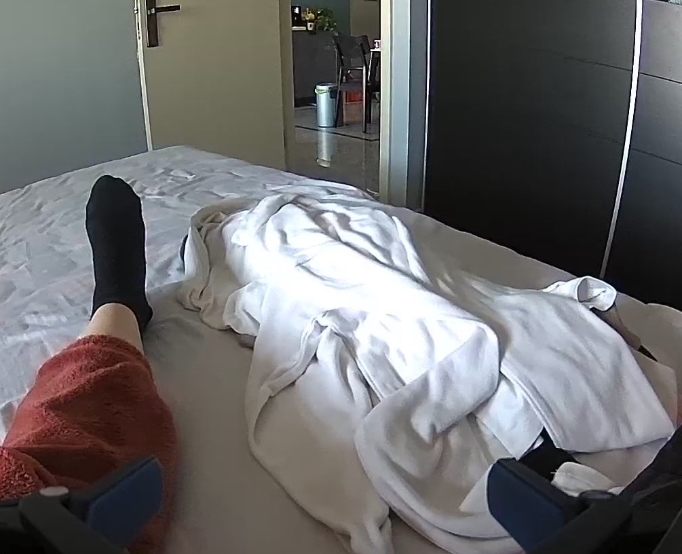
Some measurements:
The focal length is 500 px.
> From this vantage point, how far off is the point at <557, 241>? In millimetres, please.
1690 millimetres.
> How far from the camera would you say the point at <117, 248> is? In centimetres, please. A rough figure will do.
59 centimetres.
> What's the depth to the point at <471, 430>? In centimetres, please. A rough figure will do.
41 centimetres.
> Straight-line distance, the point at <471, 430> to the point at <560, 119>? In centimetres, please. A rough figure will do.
146 centimetres.
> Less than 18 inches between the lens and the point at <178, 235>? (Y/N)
N.
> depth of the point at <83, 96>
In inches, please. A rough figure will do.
77 inches.
